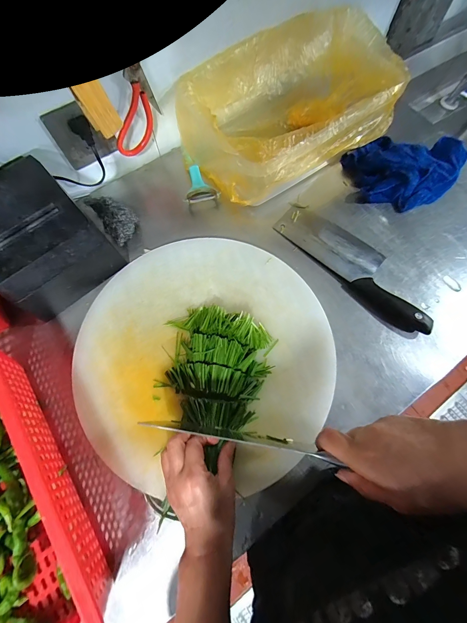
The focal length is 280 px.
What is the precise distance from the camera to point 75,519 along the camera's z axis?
0.35 metres

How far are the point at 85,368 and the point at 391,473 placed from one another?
14.72 inches

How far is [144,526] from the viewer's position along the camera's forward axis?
361 mm

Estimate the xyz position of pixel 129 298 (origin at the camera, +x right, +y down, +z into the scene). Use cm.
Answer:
(-16.0, -2.1, 43.1)

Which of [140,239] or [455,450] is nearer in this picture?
[455,450]

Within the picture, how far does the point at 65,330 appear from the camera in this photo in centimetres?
43.9

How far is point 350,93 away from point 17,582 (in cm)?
84.6

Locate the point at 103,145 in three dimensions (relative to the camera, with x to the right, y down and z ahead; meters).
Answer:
(-0.218, -0.279, 0.460)

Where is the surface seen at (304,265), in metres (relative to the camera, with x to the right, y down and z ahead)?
(0.119, -0.077, 0.469)

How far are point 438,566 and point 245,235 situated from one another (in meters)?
0.45

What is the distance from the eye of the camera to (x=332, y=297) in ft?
1.50

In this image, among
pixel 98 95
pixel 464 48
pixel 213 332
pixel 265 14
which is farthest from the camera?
pixel 464 48

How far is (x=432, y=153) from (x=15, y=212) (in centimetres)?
67.9

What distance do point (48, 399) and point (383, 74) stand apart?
0.73 meters

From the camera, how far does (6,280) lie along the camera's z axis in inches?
13.48

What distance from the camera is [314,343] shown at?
1.366 ft

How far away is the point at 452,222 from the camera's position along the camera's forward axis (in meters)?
0.50

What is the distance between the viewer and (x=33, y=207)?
36.4cm

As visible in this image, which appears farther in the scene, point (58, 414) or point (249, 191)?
point (249, 191)

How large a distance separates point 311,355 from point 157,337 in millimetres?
226

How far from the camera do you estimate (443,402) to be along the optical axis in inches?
52.36

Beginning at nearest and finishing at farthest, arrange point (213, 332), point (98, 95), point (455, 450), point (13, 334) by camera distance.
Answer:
point (98, 95) → point (455, 450) → point (213, 332) → point (13, 334)

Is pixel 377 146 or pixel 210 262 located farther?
pixel 377 146
